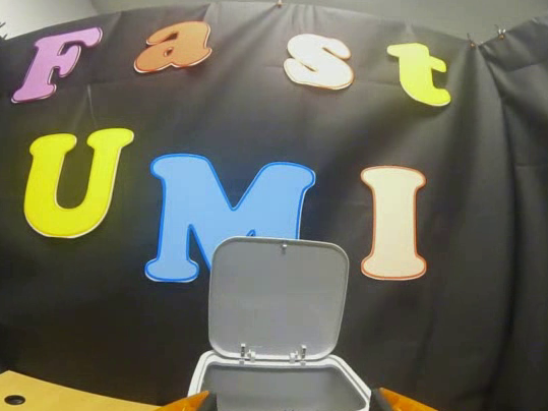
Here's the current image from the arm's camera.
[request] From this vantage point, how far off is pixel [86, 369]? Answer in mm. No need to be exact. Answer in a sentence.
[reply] The camera is separated from pixel [86, 369] by 589 mm.
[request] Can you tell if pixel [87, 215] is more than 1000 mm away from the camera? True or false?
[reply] False.
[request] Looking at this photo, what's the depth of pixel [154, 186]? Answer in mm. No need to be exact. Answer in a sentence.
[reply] In camera coordinates, pixel [154, 186] has a depth of 681 mm.
